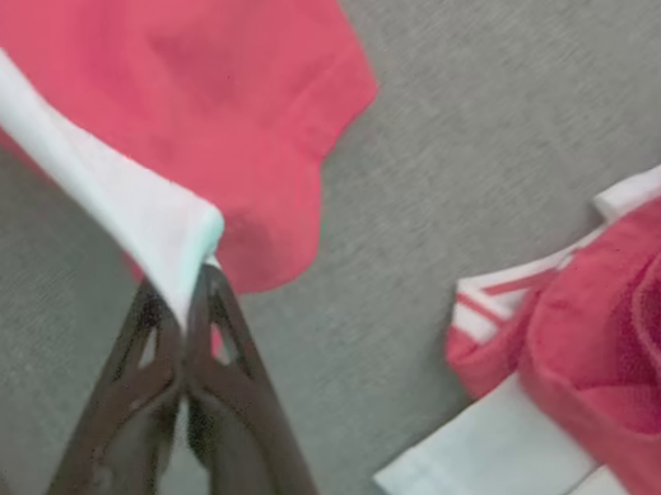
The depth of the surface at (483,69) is 25 cm.
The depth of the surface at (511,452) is 24 cm.
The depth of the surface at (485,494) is 24 cm.
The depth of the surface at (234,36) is 19 cm.
